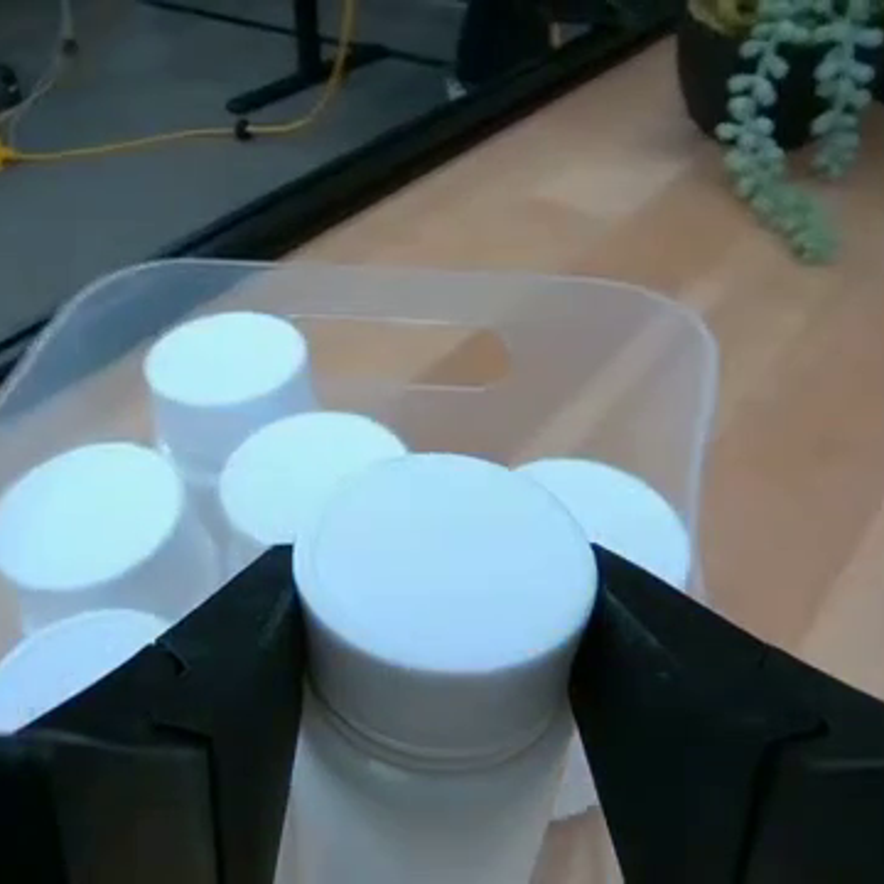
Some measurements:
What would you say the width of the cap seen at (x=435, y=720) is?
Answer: ~33 mm
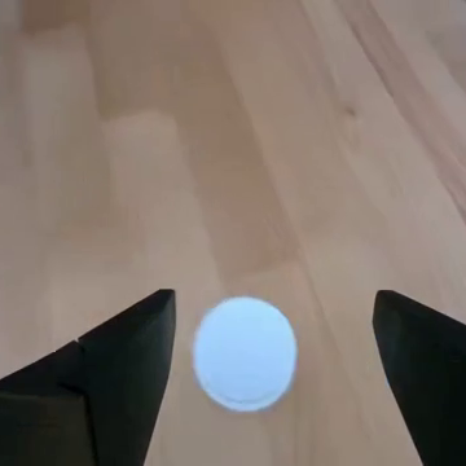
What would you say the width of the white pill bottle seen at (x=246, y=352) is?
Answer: ~36 mm
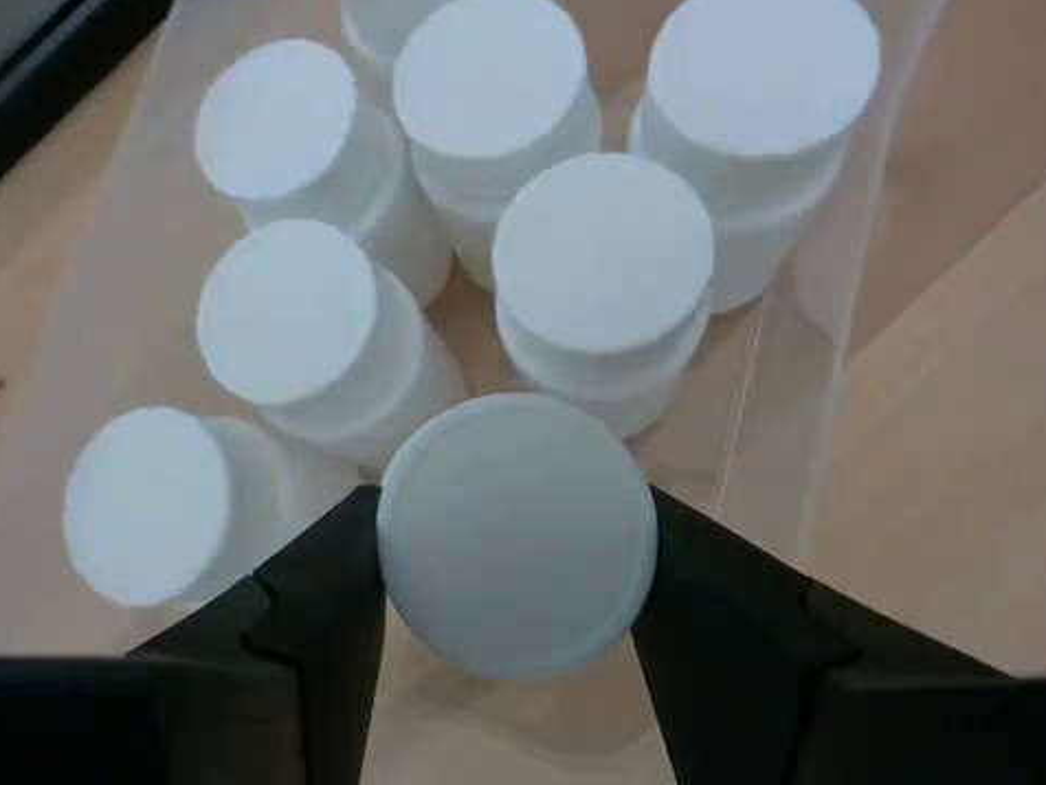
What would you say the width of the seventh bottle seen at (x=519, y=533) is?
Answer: ~35 mm
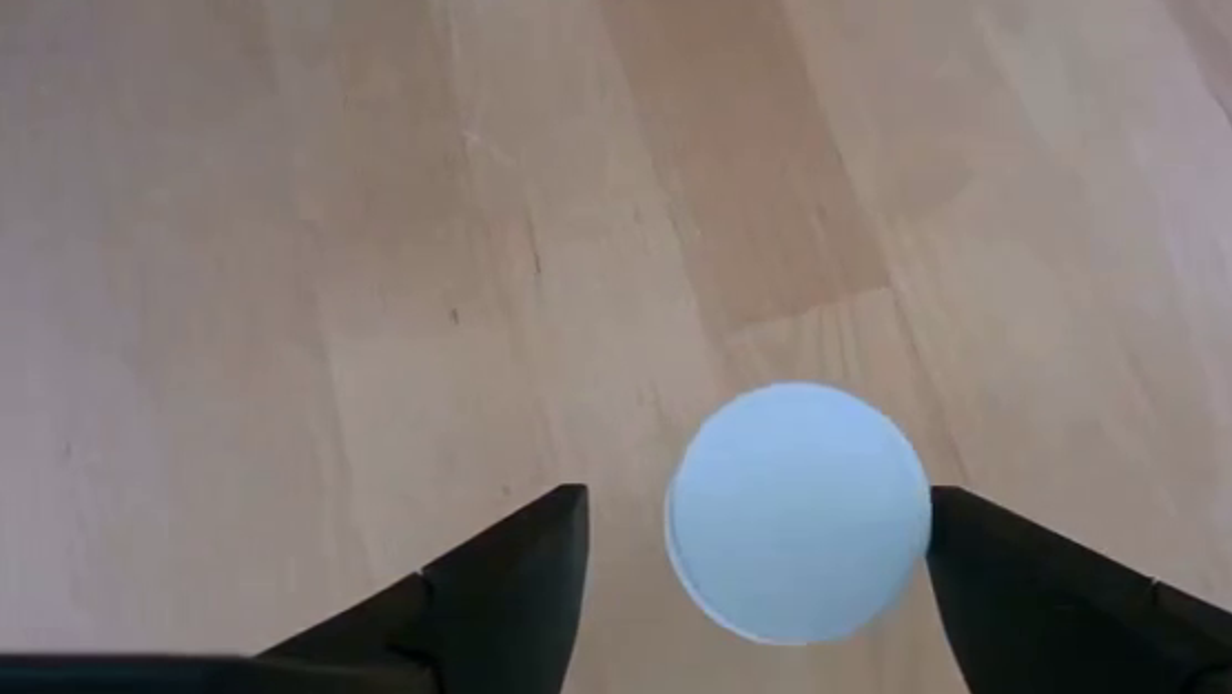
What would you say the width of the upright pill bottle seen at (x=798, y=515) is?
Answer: ~35 mm
